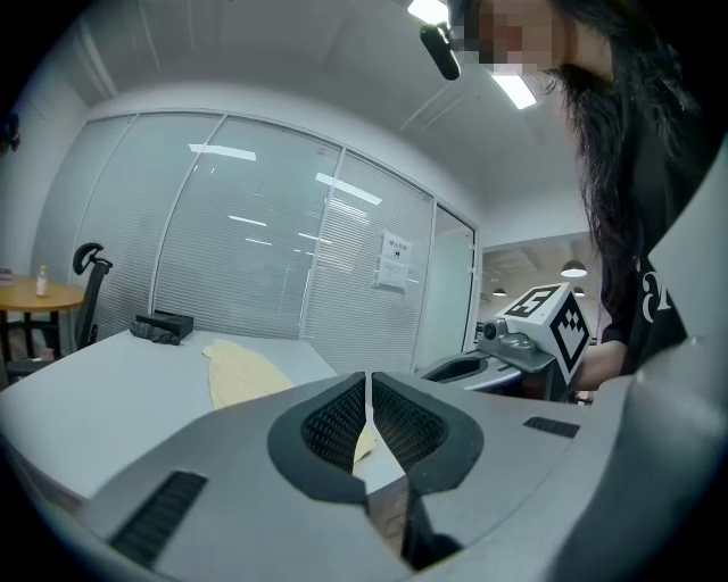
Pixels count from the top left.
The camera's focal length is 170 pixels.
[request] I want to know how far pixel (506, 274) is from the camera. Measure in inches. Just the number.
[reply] 102.4
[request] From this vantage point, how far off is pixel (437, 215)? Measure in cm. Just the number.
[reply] 176.1
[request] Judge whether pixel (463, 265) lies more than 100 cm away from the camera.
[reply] Yes
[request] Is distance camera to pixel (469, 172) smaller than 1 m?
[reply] No
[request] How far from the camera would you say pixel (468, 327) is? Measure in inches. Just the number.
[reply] 78.8
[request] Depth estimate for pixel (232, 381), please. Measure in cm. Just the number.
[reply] 42.2
